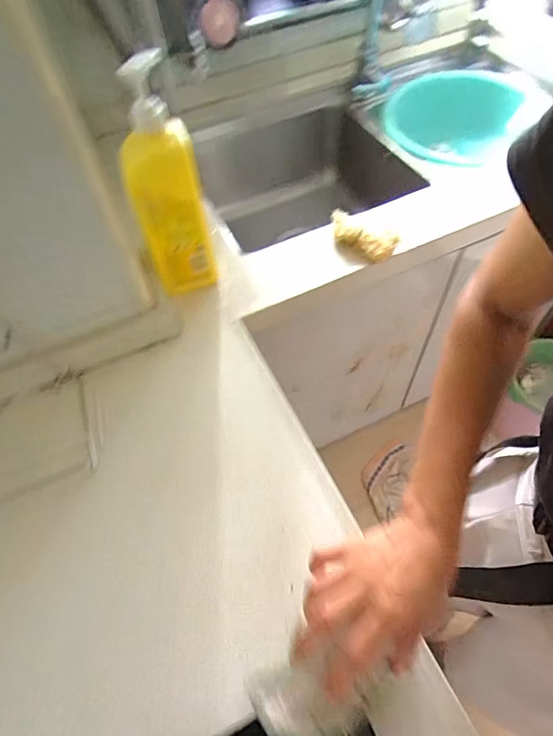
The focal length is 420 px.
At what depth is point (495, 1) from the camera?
1084 mm

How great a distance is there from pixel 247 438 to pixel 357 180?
34.21 inches

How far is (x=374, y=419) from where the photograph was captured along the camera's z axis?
1.271 meters

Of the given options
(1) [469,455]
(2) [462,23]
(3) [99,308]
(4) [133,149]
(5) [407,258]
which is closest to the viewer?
(1) [469,455]

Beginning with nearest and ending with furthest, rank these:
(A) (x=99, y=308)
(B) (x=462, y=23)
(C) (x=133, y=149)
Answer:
(C) (x=133, y=149) < (A) (x=99, y=308) < (B) (x=462, y=23)

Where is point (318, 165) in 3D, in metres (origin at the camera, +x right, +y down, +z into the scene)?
(0.113, -0.542, 1.134)

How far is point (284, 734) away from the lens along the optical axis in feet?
1.065

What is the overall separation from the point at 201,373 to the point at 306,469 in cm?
19.0

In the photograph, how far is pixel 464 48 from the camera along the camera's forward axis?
100.1 centimetres

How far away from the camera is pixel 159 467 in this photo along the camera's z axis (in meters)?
0.498

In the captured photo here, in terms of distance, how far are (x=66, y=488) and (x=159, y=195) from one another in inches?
13.74

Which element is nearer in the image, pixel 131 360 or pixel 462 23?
pixel 131 360

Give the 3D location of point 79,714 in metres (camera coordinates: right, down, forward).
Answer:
(-0.170, 0.300, 0.367)

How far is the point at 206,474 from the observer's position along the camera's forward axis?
0.499 m

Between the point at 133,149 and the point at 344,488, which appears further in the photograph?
the point at 344,488

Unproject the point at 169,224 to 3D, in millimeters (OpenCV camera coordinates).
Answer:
(-135, -182, 537)

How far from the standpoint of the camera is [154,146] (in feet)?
1.472

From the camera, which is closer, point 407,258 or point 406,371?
point 407,258

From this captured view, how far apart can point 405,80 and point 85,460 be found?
3.419 feet

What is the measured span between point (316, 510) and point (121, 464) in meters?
0.229

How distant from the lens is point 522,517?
394 millimetres

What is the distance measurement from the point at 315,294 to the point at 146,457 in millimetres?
331

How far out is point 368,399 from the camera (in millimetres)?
1147
